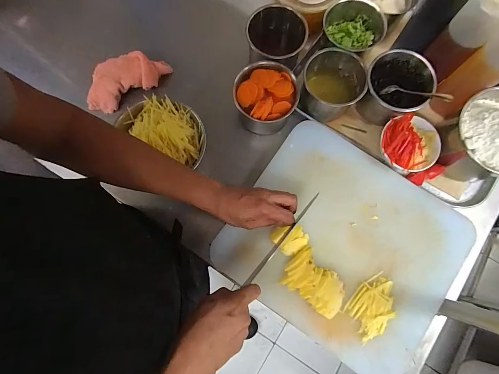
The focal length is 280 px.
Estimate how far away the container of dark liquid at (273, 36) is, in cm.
58.8
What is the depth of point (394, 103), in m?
0.498
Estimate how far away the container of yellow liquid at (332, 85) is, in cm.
55.1
